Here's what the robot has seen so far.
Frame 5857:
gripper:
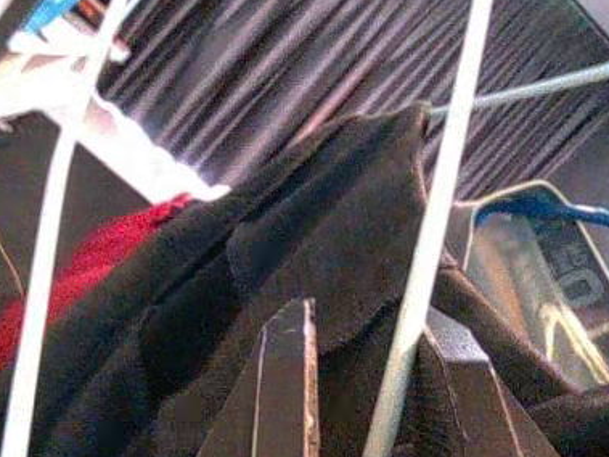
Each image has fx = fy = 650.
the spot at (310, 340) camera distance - 8.9 centimeters
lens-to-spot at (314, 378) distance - 8.3 centimeters
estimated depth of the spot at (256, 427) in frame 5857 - 7.5 centimeters
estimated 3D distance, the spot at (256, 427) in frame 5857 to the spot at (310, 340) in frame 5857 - 1.7 centimeters
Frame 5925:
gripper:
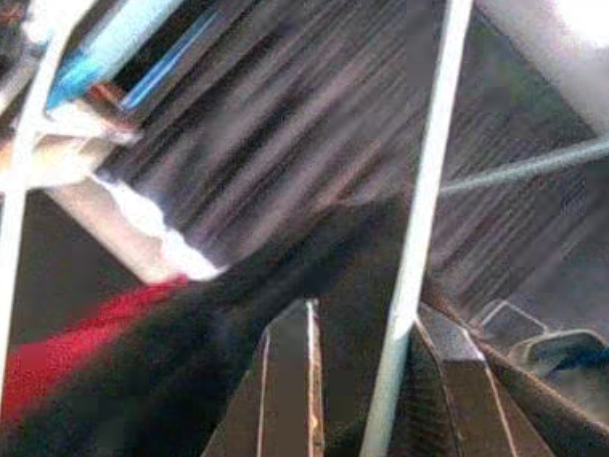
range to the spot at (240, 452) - 7.3 centimeters
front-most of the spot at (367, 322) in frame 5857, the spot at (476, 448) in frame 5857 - The spot at (476, 448) in frame 5857
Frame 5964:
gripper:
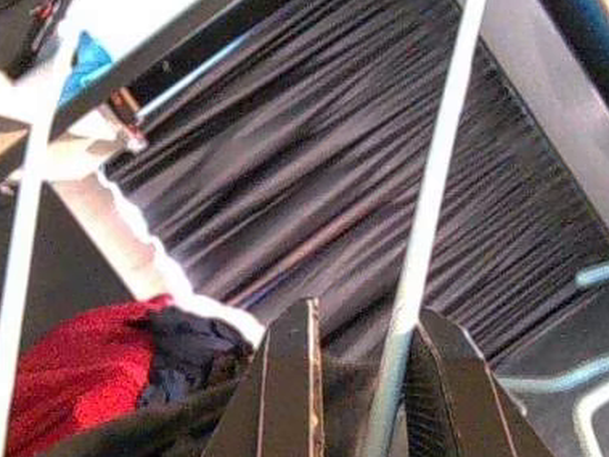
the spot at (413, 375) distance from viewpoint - 9.2 centimeters
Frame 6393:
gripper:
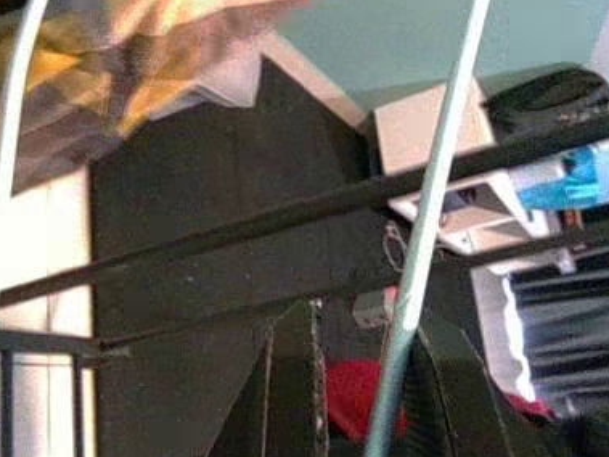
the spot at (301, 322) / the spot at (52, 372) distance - 90.8 centimeters
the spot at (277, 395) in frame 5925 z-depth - 8.0 centimeters
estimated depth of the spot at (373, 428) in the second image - 9.2 centimeters
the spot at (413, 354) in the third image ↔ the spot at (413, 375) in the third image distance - 0.3 centimeters
